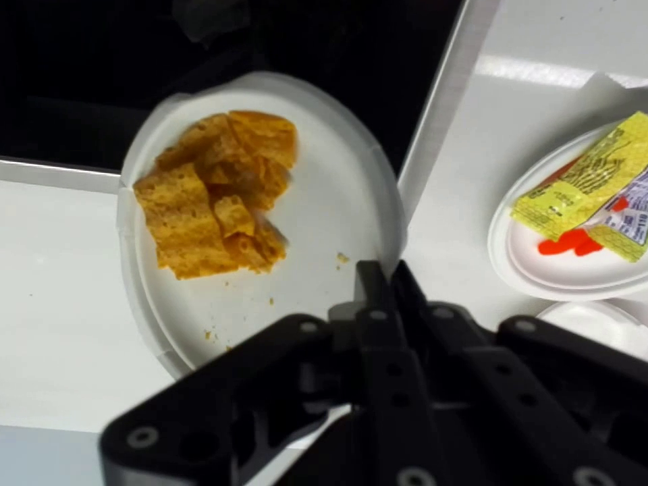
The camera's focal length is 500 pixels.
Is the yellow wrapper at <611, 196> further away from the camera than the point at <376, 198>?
Yes.
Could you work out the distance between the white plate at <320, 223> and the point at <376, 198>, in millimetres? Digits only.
26
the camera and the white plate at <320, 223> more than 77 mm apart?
Yes.
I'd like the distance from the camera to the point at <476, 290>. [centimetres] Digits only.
38.2
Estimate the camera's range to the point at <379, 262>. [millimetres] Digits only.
168
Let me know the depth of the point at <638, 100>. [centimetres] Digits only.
27.6
